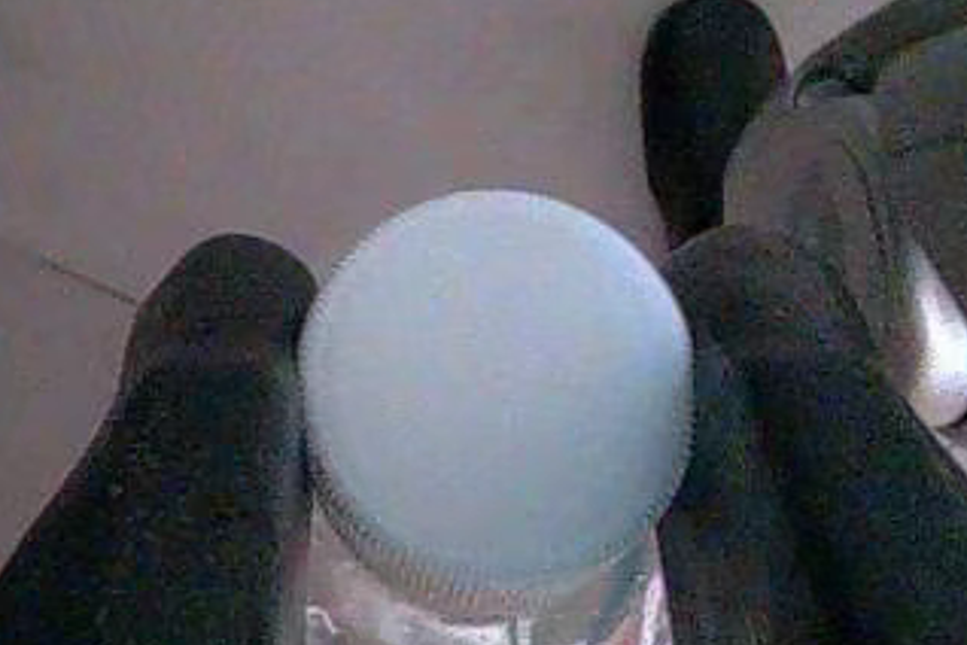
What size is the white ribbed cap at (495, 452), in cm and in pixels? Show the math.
Real size: about 2.8 cm
Edges: (495, 193), (495, 603)
Apparent size = 603 - 193 = 410 px
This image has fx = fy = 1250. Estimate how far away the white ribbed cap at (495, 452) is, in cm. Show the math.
Depth = focal length * real size / apparent size = 1250 * 2.8 / 410 = 8.5 cm
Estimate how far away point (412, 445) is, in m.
0.082
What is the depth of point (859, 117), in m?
0.281
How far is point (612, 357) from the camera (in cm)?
8.4
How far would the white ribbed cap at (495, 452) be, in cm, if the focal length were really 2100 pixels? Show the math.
Depth = focal length * real size / apparent size = 2100 * 2.8 / 410 = 14.3 cm
